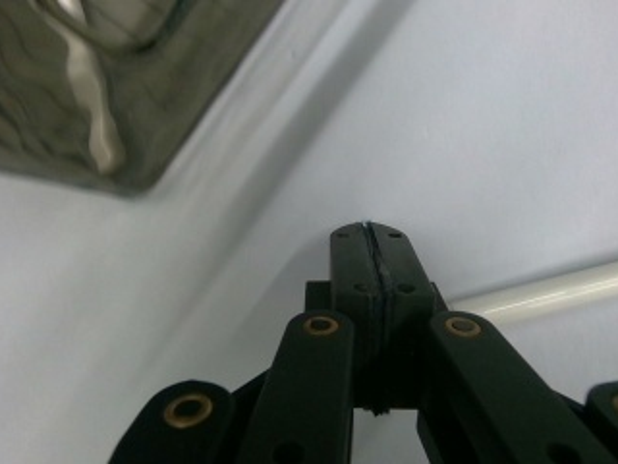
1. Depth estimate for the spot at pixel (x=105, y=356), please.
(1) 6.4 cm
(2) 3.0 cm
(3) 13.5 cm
(3) 13.5 cm
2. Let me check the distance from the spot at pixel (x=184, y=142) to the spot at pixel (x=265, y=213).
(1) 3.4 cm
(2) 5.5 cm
(1) 3.4 cm
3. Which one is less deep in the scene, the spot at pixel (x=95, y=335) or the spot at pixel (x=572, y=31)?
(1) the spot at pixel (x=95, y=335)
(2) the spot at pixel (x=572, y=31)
(2) the spot at pixel (x=572, y=31)
